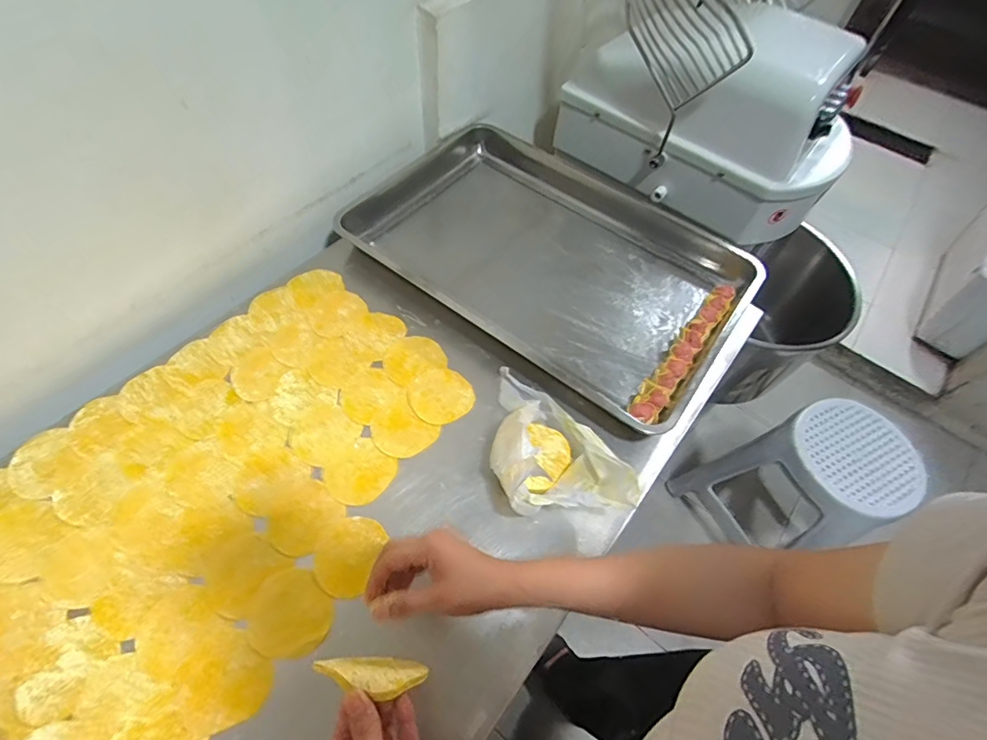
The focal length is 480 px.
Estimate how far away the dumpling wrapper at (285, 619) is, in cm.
49.4
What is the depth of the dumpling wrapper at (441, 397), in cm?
64.6
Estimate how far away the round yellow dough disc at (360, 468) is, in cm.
58.2
